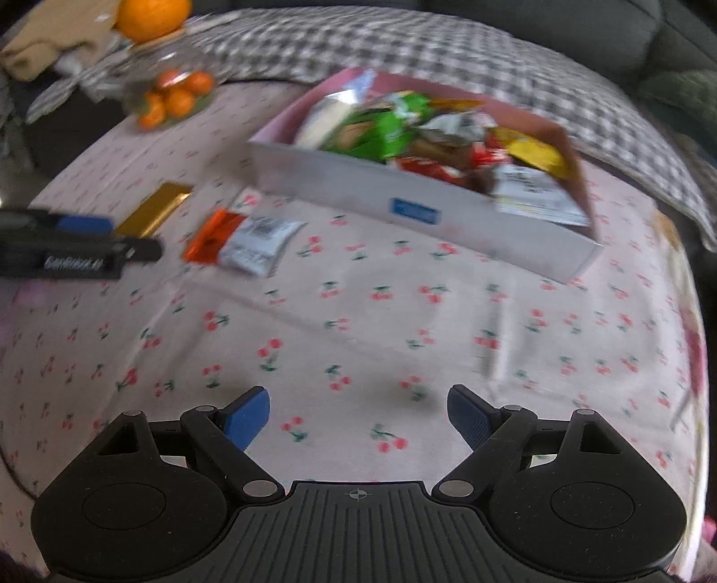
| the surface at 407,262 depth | 21 cm. |
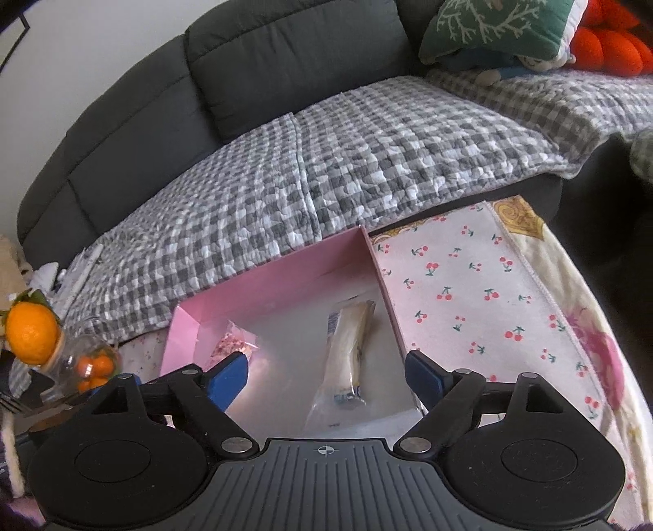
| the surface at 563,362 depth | 18 cm. |
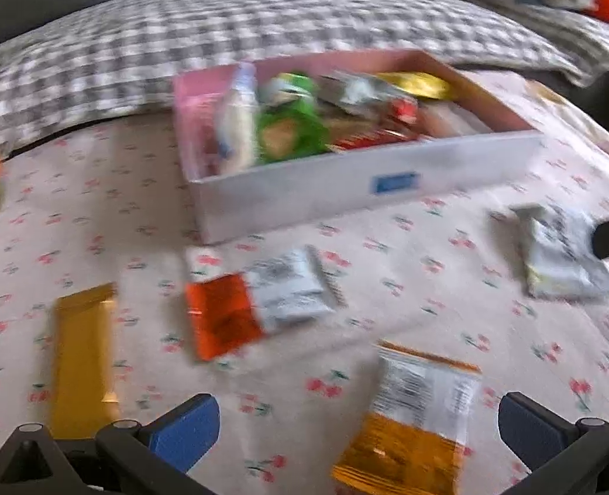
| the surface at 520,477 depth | 15 cm. |
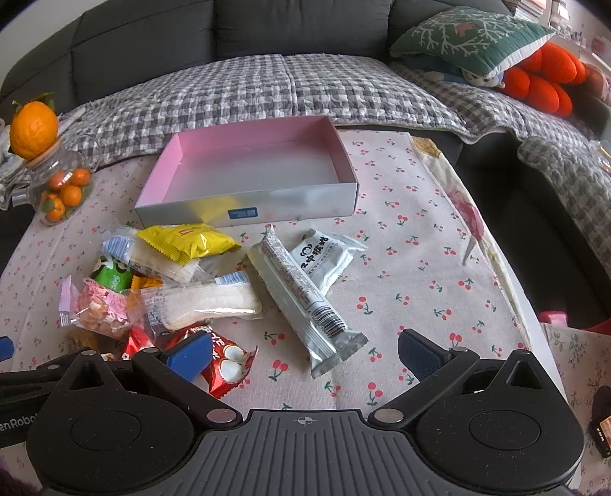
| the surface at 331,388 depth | 20 cm. |
